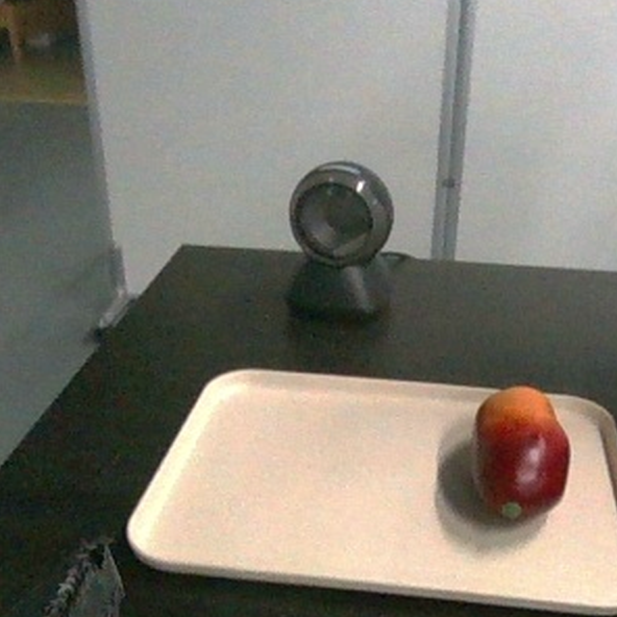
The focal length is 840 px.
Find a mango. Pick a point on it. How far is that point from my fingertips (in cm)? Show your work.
Where the fingertips would meet: at (456, 582), depth ≈ 10.0 cm
Mango: at (522, 451), depth ≈ 49.3 cm
Ahead = object depth - fingertip depth = 49.3 - 10.0 = 39.3 cm
Right of the fingertips ≈ 7.3 cm
Down from the fingertips ≈ 1.2 cm
Total distance = sqrt(ahead^2 + right^2 + down^2) = sqrt(39.3^2 + 7.3^2 + 1.2^2) = 40.0 cm
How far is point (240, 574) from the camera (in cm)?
46.3
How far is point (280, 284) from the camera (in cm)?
81.4
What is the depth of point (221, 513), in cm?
51.5
